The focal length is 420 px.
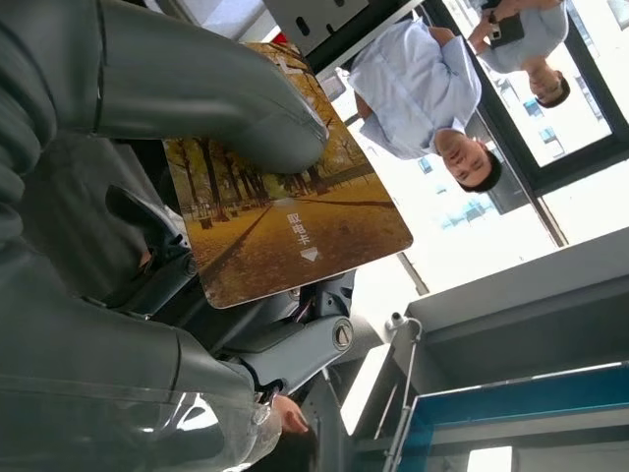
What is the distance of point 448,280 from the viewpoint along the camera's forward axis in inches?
144.16

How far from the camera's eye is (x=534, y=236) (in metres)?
3.268

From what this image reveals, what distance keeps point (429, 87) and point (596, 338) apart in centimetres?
229.5

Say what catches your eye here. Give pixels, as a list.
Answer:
- autumn-tree-printed room key card [290, 222]

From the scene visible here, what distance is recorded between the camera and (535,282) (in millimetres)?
3062

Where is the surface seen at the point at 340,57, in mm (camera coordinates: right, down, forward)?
(59, -406, 967)

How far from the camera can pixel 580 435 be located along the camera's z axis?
1.866 metres

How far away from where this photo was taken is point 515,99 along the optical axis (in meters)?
3.057

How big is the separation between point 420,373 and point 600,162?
1973mm

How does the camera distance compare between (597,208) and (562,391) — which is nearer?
(562,391)

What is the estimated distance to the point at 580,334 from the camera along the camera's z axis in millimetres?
2930

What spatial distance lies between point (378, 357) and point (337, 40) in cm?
237.1

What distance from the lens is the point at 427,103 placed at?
1728mm

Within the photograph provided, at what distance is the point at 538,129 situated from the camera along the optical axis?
3.060 meters

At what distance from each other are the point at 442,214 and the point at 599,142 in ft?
3.818

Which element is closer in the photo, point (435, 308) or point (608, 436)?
point (608, 436)

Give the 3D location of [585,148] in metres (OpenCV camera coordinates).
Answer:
(1.879, -0.604, 2.949)

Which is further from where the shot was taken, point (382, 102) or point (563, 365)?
point (563, 365)
